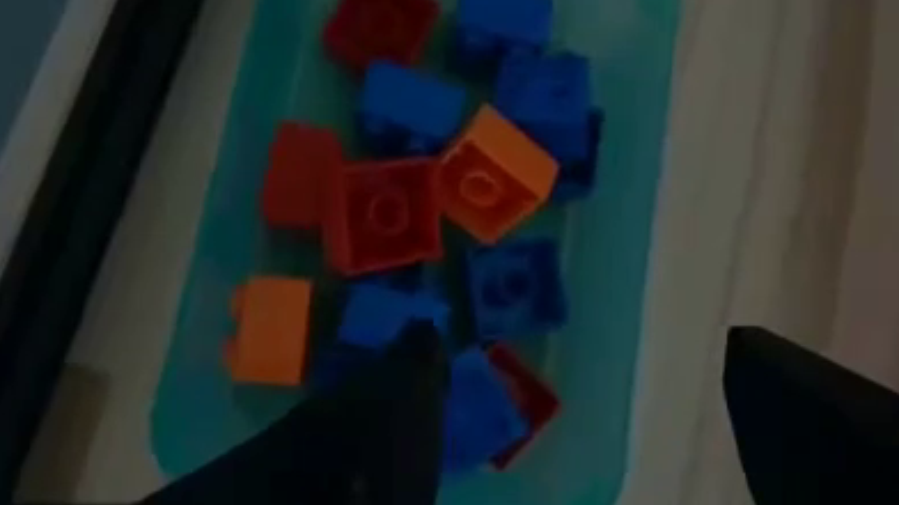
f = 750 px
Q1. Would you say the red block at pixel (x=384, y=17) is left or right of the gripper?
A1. From the hand's current position, the red block at pixel (x=384, y=17) is to the left.

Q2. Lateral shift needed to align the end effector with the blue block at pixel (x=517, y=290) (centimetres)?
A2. Measured sideways from the fingers, the position of the blue block at pixel (x=517, y=290) is 1.5cm left.

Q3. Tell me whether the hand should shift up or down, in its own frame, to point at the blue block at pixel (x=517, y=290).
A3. For pointing at the blue block at pixel (x=517, y=290), the required vertical shift in gripper coordinates is down.

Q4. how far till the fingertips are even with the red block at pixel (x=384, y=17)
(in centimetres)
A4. Counting only the direction the gripper points, the red block at pixel (x=384, y=17) is ahead of the jaw tips by 17.1cm.

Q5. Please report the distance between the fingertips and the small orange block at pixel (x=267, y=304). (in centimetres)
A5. The small orange block at pixel (x=267, y=304) is located 14.5cm from the end effector's fingertips.

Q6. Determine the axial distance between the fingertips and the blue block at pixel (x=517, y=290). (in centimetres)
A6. Projected onto the approach axis, the distance from the fingertips to the blue block at pixel (x=517, y=290) comes to 13.4cm.

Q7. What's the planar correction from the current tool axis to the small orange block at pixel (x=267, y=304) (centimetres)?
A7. In the gripper frame, pointing the fingers straight at the small orange block at pixel (x=267, y=304) calls for a shift of 9.0cm left and 4.1cm down.

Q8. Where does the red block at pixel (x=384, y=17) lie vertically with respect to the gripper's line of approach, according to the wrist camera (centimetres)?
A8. In the eye-in-hand camera, the up/down gap between the gripper's aim and the red block at pixel (x=384, y=17) is 3.8cm up.

